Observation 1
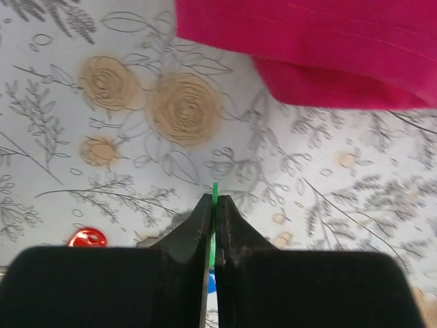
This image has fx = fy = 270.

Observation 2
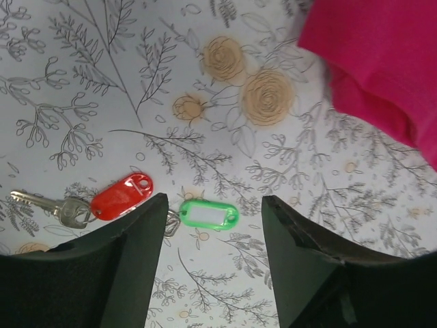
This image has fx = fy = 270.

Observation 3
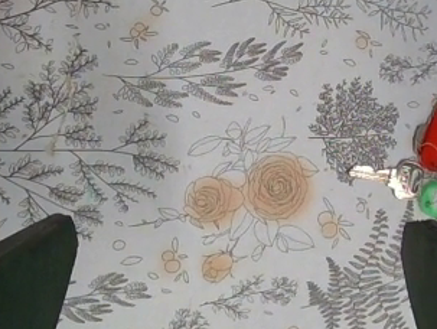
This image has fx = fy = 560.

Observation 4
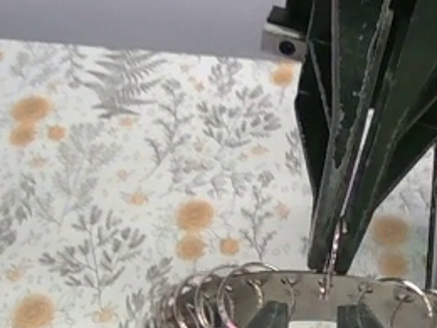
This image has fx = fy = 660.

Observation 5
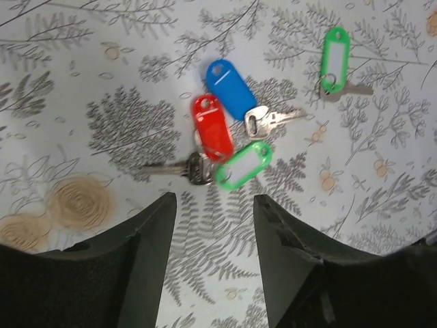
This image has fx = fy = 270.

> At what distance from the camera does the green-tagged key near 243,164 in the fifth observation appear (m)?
0.200 metres
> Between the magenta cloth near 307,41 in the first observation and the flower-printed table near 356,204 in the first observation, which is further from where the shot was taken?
The flower-printed table
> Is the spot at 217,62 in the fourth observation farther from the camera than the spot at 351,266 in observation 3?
Yes
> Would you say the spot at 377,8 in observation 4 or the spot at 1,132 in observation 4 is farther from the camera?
The spot at 1,132 in observation 4
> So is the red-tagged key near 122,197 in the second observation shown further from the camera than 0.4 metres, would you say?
No
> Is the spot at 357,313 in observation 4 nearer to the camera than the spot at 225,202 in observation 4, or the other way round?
The spot at 357,313 in observation 4
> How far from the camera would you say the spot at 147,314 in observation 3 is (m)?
0.318 metres
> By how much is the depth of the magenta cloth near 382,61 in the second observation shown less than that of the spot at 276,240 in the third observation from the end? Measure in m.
0.171 metres
